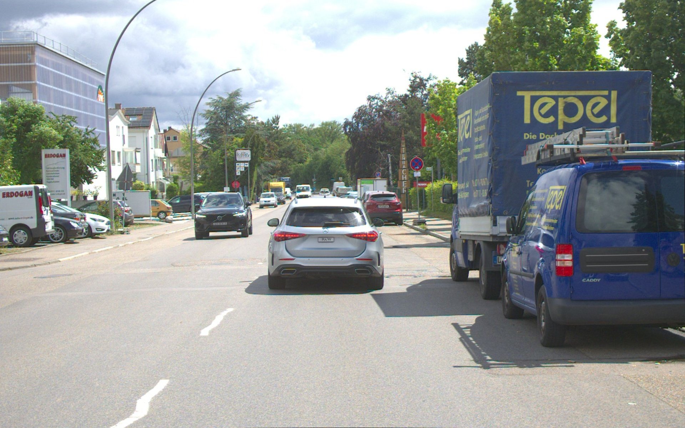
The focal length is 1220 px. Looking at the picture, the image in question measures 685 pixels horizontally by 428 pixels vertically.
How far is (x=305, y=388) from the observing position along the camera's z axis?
31.7 ft

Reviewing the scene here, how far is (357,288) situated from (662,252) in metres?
8.92

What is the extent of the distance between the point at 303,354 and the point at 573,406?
11.8 ft

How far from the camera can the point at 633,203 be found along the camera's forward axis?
11.2 metres

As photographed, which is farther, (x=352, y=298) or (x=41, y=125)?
(x=41, y=125)

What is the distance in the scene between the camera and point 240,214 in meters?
43.9

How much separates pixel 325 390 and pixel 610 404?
7.21ft

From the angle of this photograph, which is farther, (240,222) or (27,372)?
(240,222)

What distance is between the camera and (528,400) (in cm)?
912

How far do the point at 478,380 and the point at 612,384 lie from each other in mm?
1093

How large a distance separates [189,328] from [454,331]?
3009 millimetres

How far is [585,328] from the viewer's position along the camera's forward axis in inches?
458

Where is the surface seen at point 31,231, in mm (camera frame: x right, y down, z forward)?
(-9769, 680, 38752)

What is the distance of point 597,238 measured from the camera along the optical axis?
37.0 feet

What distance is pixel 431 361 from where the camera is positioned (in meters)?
11.1

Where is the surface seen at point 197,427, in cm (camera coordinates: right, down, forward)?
(-95, 144, 812)

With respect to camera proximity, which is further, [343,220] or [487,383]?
[343,220]

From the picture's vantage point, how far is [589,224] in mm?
11395

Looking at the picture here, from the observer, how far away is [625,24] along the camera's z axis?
3210 cm

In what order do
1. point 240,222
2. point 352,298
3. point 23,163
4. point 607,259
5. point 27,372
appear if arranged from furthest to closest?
point 23,163 > point 240,222 > point 352,298 > point 607,259 > point 27,372

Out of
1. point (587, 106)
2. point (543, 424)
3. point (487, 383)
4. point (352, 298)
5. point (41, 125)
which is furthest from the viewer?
point (41, 125)

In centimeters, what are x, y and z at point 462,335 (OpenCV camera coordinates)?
(132, 135, 1316)

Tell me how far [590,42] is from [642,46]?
4.56 m
